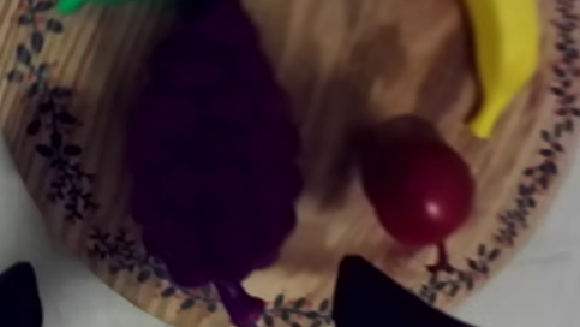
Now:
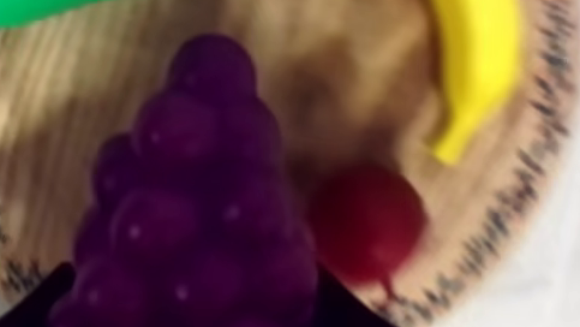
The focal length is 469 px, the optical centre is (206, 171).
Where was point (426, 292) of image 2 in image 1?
[469, 261]
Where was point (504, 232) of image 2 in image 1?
[532, 205]
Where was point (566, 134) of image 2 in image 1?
[578, 114]
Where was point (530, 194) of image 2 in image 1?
[552, 170]
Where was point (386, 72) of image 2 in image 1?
[428, 57]
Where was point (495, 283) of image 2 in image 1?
[523, 256]
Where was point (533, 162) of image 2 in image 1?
[553, 141]
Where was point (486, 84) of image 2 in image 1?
[512, 64]
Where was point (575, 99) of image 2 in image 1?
out of view
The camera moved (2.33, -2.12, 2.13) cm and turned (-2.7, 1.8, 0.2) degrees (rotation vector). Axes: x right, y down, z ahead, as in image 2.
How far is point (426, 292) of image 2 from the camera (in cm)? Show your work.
In image 1: (469, 261)
Lens distortion: too large to triangulate
Depth ≈ 18.7 cm
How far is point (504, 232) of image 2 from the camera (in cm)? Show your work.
In image 1: (532, 205)
Lens distortion: too large to triangulate
Depth ≈ 17.9 cm
